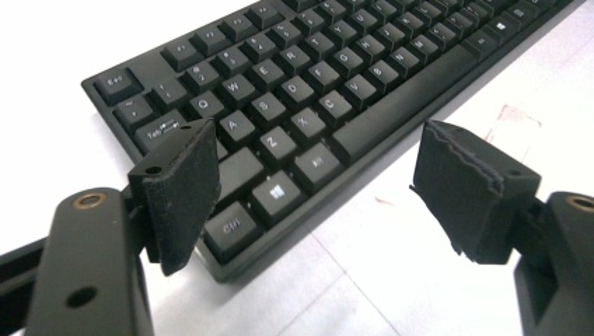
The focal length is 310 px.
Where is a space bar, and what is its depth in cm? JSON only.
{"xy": [378, 122], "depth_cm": 15.3}
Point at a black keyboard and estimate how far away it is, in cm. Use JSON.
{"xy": [318, 77], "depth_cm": 16.2}
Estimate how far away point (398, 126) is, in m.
0.16
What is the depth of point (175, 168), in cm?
7.8
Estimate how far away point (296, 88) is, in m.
0.16
